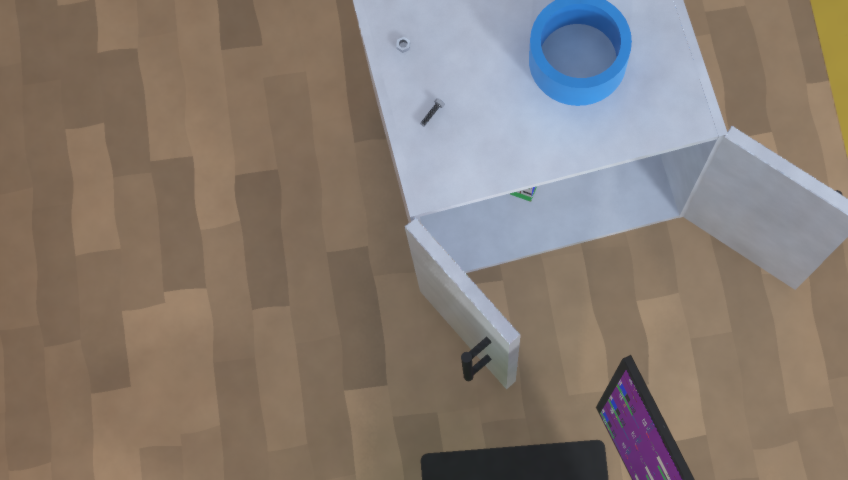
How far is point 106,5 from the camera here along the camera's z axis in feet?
5.59

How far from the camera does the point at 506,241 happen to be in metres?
1.59

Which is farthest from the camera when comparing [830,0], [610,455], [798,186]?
[830,0]

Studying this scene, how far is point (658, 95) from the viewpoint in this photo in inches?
52.29

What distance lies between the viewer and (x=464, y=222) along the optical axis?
5.251 feet

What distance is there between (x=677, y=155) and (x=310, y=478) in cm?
54.9

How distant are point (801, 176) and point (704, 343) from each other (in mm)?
318

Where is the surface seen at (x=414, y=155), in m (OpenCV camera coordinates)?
(-0.009, -0.082, 1.325)

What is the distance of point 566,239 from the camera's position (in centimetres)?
158.9

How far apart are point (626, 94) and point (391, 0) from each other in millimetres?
253

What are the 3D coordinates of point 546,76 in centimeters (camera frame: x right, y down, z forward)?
(11.6, -15.5, 129.0)

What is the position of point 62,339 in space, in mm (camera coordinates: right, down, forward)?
(-424, 117, 1598)

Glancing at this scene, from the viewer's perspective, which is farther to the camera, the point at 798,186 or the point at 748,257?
the point at 748,257

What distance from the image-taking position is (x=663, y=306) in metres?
1.57

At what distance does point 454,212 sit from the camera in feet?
5.26

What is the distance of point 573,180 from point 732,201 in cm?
22.0

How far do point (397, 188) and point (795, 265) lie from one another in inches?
18.35

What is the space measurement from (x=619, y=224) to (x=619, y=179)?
0.180 ft

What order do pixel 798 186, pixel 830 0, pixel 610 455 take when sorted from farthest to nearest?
pixel 830 0
pixel 610 455
pixel 798 186

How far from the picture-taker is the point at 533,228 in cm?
159.5

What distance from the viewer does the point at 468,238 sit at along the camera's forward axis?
1.59 metres

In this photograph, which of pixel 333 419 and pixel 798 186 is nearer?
pixel 798 186
